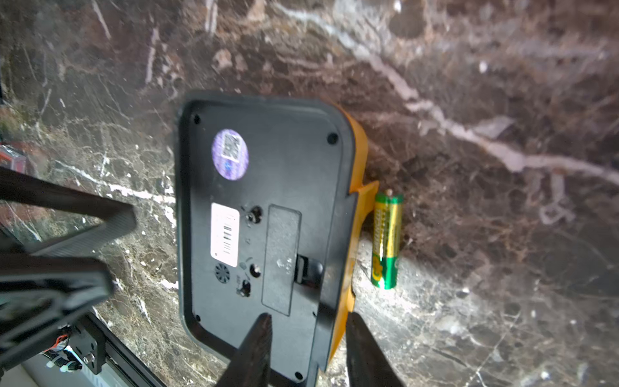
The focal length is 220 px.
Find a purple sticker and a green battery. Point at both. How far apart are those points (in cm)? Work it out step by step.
Purple sticker: pixel (230, 155), depth ≈ 11.0 cm
Green battery: pixel (388, 203), depth ≈ 10.7 cm
Offset across the image ≈ 8.2 cm
Depth offset = 11.0 − 10.7 = 0.3 cm
Total distance = √(offset across the image² + depth offset²) = √(8.2² + 0.3²) = 8.2 cm
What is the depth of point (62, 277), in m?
0.08
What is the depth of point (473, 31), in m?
0.09
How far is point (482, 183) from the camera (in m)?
0.10
